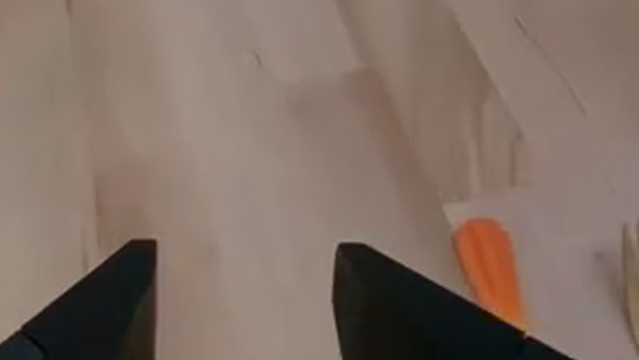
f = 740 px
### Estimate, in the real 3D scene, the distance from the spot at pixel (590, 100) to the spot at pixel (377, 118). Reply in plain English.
Approximately 0.093m.

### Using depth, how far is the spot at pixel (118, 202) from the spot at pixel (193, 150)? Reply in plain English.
Looks like 0.041m.

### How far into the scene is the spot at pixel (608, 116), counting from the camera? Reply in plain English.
0.343m or so.

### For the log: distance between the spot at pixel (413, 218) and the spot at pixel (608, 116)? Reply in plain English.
My estimate is 0.101m.

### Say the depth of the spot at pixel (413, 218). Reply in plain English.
It's roughly 0.314m from the lens.

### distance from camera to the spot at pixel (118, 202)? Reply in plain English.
About 0.313m.

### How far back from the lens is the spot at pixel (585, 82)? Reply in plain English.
About 0.352m from the camera.

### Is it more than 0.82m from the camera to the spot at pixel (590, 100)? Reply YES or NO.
NO.

